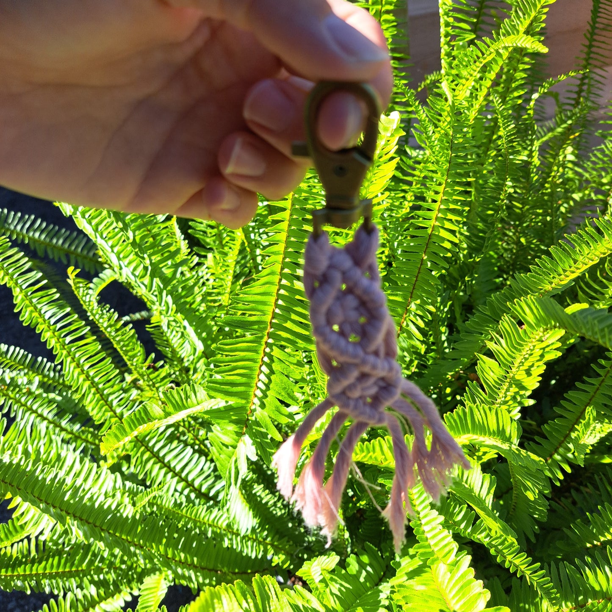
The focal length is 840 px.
Find the true width of the metal clasp at [342, 160]. Roughly is fine. Use a full sentence.
From the image, the width of the metal clasp at [342, 160] is estimated at 2 centimetres.

How long is it, the macrame keychain at [357, 346]? Roughly is fine. Use a full sentence.
Based on the photo, the length of the macrame keychain at [357, 346] is estimated at 13 centimetres.

Work out whether the macrame keychain at [357, 346] or the fern frond at [119, 337] is the more distant one. Use a full sentence.
Measured from the camera, the farther of the macrame keychain at [357, 346] and the fern frond at [119, 337] is the fern frond.

What's the span of the metal clasp at [342, 160] along its longest direction? Roughly is fine. Use a full sentence.
The real-world length of the metal clasp at [342, 160] comes to approximately 4 centimetres.

